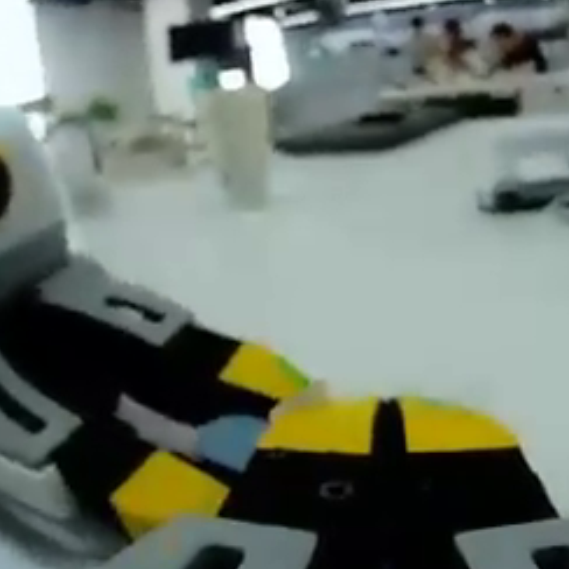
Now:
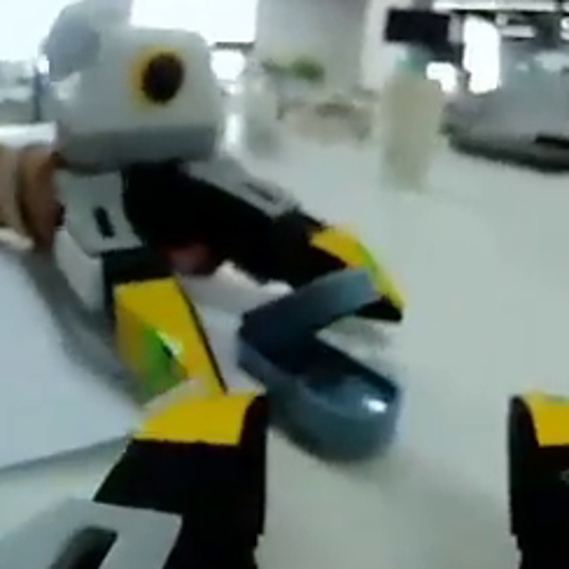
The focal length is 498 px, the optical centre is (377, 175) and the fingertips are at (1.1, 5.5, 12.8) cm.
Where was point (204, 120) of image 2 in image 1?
[46, 227]
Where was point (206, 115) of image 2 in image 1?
[47, 221]
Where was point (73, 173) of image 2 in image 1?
out of view
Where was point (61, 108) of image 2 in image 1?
out of view
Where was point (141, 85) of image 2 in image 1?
out of view
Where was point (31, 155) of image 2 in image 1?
out of view
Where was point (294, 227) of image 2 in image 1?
[196, 354]
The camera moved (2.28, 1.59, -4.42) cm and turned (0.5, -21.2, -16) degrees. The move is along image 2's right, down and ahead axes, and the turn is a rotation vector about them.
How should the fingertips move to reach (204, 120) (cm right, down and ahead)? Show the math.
In image 1: (46, 227)
Lens distortion: too large to triangulate
Estimated depth ≈ 22.1 cm
Right of the camera ≈ -8.1 cm
Down from the camera ≈ -2.6 cm
Offset = (right, down, depth) - fingertips = (-8.1, -2.6, 22.1) - (1.1, 5.5, 12.8) = (-9.2, -8.1, 9.3) cm
Between the fingers? no
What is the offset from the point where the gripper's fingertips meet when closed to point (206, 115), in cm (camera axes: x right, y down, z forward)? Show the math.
In image 1: (47, 221)
Lens distortion: too large to triangulate
Estimated depth ≈ 22.2 cm
Right of the camera ≈ -8.0 cm
Down from the camera ≈ -2.8 cm
Offset = (right, down, depth) - fingertips = (-8.0, -2.8, 22.2) - (1.1, 5.5, 12.8) = (-9.1, -8.3, 9.4) cm
Between the fingers? no
